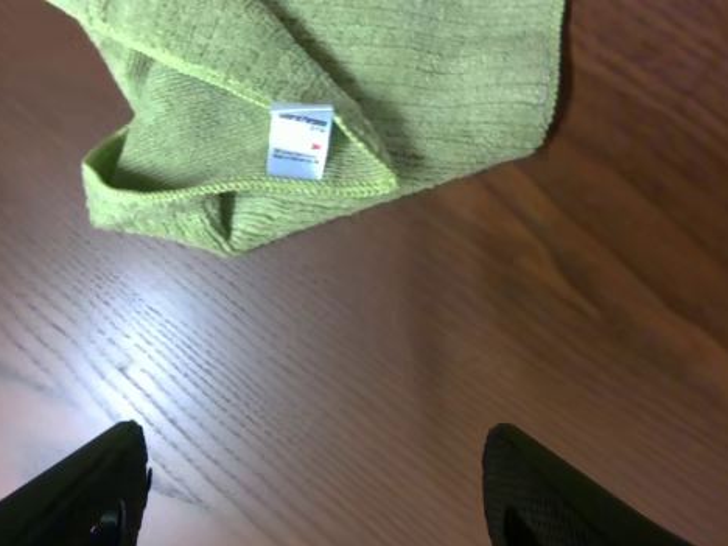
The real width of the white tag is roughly 2 cm.
